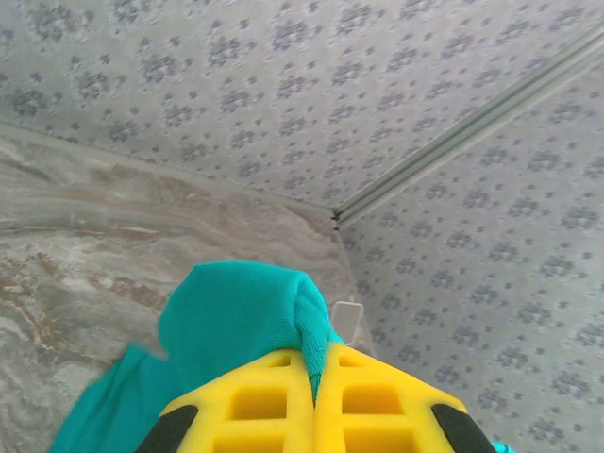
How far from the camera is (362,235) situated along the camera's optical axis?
0.91 meters

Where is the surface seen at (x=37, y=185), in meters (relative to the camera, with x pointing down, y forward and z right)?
(-0.053, 0.464, -0.342)

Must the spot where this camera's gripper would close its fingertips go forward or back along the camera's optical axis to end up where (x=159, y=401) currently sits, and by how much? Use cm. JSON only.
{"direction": "forward", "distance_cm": 33.2}

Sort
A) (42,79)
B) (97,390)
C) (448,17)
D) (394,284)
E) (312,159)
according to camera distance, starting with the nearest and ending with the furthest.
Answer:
(97,390), (42,79), (448,17), (312,159), (394,284)

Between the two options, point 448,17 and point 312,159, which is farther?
point 312,159

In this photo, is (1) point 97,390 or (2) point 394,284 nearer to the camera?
(1) point 97,390

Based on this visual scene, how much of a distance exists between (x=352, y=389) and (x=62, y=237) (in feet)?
1.63

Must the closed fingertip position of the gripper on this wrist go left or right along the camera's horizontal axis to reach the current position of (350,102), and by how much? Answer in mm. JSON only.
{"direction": "right", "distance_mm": 72}

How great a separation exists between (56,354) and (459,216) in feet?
2.26

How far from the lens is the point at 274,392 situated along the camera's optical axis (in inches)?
2.79

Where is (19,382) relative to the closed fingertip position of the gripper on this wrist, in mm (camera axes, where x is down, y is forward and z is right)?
(120, 272, -287)

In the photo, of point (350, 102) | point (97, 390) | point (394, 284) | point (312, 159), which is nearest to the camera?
point (97, 390)

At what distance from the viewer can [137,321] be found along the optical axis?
1.541ft

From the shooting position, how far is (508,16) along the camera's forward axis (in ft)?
1.76

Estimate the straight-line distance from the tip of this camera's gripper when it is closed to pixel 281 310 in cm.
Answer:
1.6

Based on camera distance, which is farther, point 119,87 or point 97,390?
point 119,87

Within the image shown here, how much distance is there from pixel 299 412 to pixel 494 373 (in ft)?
2.35

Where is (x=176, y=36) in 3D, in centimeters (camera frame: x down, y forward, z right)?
(-23.1, 44.5, -15.7)

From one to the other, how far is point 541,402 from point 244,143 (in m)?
0.65

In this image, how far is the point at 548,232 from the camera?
62.2 cm

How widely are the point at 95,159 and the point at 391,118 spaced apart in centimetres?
49.5

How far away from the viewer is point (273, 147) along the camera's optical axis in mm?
671

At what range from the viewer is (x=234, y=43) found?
47.2cm

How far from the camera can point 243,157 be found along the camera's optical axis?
672 millimetres

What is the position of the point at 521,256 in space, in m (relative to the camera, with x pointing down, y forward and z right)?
(0.051, 0.647, 0.378)

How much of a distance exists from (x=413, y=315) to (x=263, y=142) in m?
0.47

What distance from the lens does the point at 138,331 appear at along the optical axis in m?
0.46
